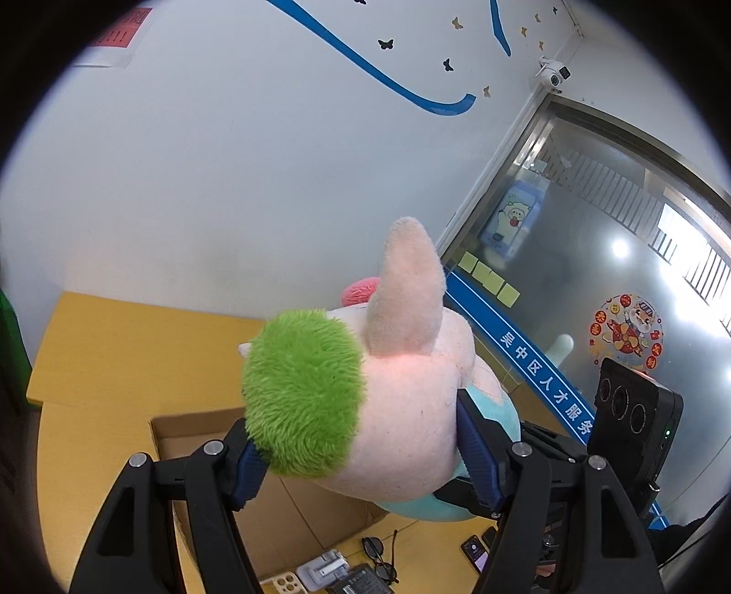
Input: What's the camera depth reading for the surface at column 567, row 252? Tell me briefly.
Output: 76 cm or so.
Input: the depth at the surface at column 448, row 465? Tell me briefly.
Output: 10 cm, roughly.
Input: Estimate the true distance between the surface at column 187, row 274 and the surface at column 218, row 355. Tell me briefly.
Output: About 25 cm apart.
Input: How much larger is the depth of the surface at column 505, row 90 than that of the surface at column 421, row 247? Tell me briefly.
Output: 60 cm behind.
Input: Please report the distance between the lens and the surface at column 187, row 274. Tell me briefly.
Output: About 67 cm from the camera.
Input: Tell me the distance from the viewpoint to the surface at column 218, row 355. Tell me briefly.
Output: 66 cm.
